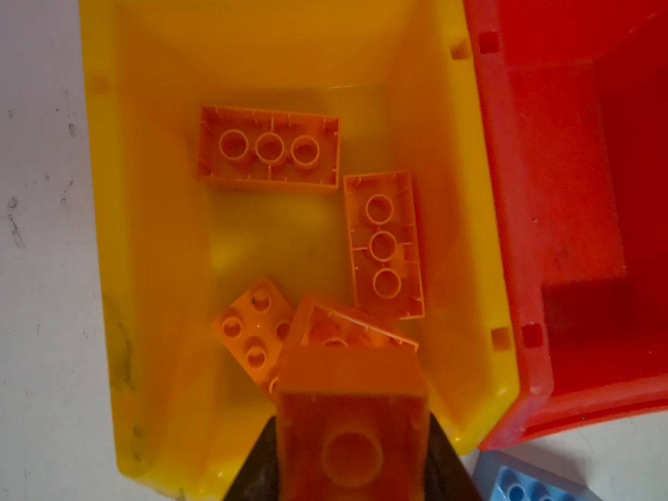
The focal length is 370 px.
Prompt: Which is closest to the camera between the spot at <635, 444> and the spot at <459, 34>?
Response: The spot at <459, 34>.

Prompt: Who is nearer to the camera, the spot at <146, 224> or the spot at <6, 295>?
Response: The spot at <146, 224>.

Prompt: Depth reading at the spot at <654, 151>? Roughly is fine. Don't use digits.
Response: Eighteen centimetres.

